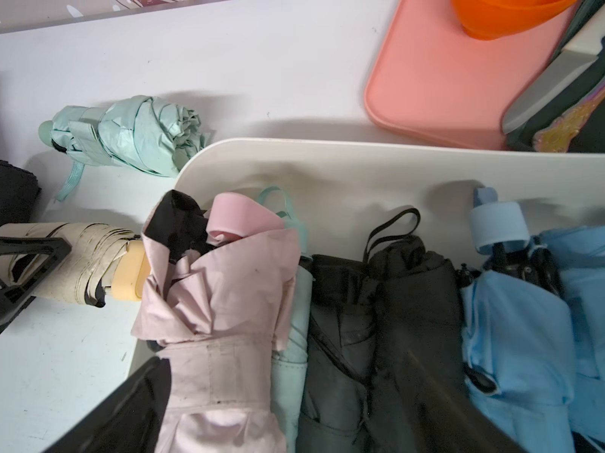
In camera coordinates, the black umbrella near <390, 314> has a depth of 17 cm.
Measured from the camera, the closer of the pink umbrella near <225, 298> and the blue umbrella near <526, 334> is the pink umbrella.
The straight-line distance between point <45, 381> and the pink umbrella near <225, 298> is 26 cm.
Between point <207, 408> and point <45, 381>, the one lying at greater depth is point <45, 381>.
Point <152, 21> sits 34 cm from the camera.
